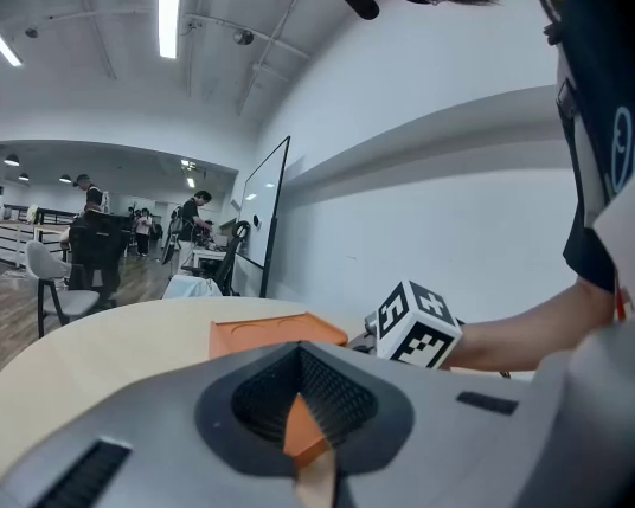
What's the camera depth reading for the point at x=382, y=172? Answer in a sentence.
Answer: The point at x=382, y=172 lies at roughly 82.3 cm from the camera.
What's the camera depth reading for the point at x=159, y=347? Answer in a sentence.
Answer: The point at x=159, y=347 lies at roughly 26.3 cm from the camera.
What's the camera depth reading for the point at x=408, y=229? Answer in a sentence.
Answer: The point at x=408, y=229 lies at roughly 69.7 cm from the camera.
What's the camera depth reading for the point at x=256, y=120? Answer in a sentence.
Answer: The point at x=256, y=120 lies at roughly 272.5 cm from the camera.
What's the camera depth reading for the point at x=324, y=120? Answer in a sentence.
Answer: The point at x=324, y=120 lies at roughly 101.4 cm from the camera.
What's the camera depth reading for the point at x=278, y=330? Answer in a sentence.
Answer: The point at x=278, y=330 lies at roughly 34.7 cm from the camera.
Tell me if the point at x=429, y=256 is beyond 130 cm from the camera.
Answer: no
